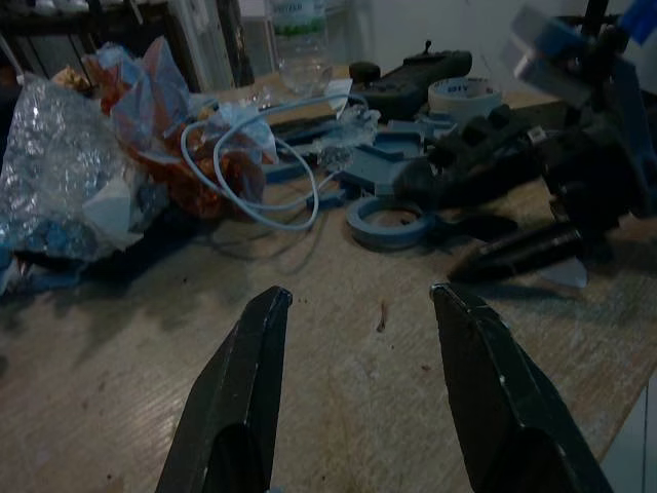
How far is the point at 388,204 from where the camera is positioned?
337 millimetres

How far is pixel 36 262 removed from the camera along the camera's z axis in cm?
29.3

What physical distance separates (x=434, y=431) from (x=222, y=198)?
23.3 cm

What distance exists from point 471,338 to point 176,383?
19.1cm

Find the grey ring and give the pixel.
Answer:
(387,221)

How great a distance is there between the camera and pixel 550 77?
0.757ft

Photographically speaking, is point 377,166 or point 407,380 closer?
point 407,380

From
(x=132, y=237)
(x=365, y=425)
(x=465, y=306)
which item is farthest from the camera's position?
(x=132, y=237)

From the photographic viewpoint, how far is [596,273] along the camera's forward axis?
10.31 inches

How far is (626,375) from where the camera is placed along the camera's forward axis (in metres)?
0.20

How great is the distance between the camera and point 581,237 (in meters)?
0.23

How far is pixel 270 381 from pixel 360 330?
16.7cm

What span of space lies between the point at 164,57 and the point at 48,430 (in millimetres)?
264

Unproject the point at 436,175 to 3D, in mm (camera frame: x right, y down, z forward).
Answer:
(73, -49, 292)

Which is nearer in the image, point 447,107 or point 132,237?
point 132,237

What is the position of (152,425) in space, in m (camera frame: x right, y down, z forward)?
(-0.091, 0.091, 0.209)

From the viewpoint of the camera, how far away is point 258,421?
71 mm

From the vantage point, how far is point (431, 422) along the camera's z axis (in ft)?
0.64
